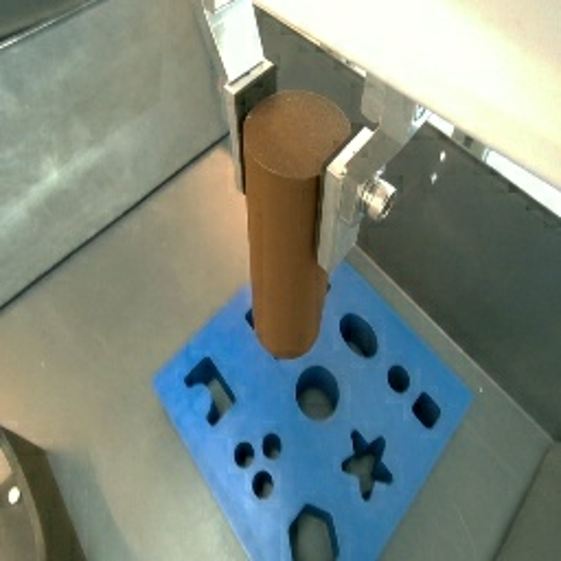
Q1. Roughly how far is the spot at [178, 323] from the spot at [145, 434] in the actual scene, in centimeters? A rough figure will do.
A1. 11 cm.

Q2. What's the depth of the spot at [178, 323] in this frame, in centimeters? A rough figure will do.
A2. 44 cm.

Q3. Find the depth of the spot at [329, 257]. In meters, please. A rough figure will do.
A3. 0.13 m.

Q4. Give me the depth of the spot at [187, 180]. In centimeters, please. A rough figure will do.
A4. 55 cm.

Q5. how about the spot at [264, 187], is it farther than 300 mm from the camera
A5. Nope.

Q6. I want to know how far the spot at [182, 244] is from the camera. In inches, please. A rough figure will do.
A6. 19 in.

